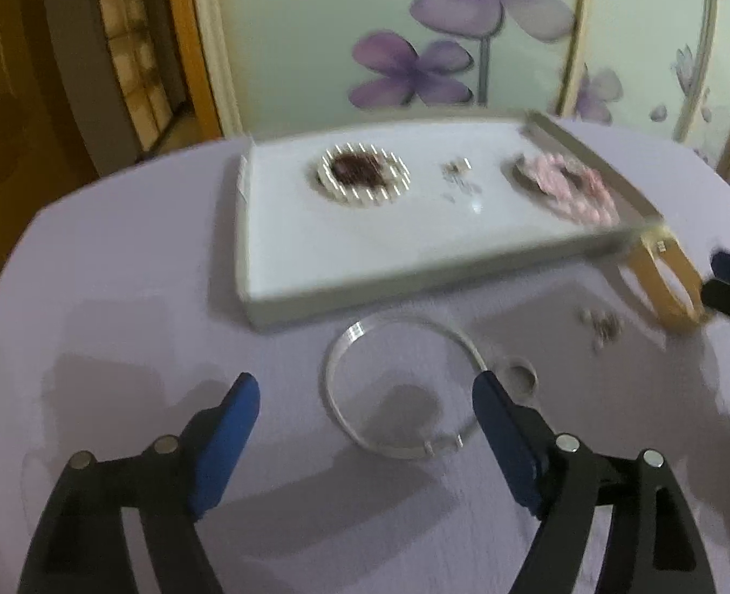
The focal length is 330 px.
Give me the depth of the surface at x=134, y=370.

~144 mm

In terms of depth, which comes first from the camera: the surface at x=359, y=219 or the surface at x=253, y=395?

the surface at x=253, y=395

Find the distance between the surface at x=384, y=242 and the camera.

~193 mm

